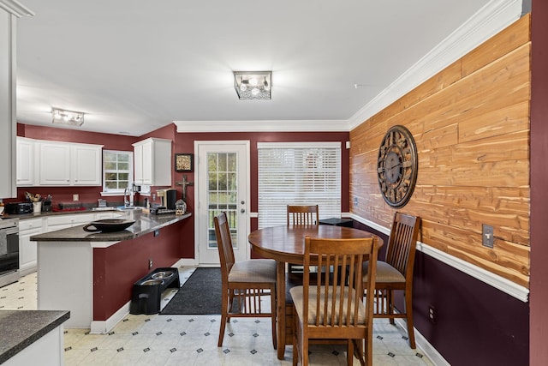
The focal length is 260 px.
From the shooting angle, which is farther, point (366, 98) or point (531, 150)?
point (366, 98)

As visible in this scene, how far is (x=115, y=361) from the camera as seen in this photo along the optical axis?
2.02m

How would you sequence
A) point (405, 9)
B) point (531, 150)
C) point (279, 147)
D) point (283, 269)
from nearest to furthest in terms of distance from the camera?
1. point (531, 150)
2. point (405, 9)
3. point (283, 269)
4. point (279, 147)

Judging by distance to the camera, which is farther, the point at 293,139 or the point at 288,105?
the point at 293,139

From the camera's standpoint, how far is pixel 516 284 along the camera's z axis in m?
1.32

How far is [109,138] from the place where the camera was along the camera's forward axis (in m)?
5.10

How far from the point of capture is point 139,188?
524 centimetres

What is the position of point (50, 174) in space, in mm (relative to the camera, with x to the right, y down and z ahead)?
(-3827, -147, 4398)

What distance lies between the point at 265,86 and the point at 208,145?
6.84ft

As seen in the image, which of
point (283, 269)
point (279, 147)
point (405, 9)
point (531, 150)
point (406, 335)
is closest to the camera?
point (531, 150)

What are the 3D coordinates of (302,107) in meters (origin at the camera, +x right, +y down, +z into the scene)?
(0.38, -1.01, 3.43)

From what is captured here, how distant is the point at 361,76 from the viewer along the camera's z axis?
246 cm

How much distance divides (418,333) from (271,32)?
2685 mm

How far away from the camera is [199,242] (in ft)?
13.9

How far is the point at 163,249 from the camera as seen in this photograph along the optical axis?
3658 millimetres

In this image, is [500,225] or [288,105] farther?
[288,105]

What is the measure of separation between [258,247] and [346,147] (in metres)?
2.68

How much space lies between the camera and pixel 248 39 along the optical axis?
1824 millimetres

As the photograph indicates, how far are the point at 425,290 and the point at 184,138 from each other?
3.84 m

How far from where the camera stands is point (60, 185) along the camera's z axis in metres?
4.52

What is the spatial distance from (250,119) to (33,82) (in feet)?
8.26

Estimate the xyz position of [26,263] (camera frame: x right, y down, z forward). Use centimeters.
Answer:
(-365, 119, 378)

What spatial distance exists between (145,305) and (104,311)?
0.41 metres
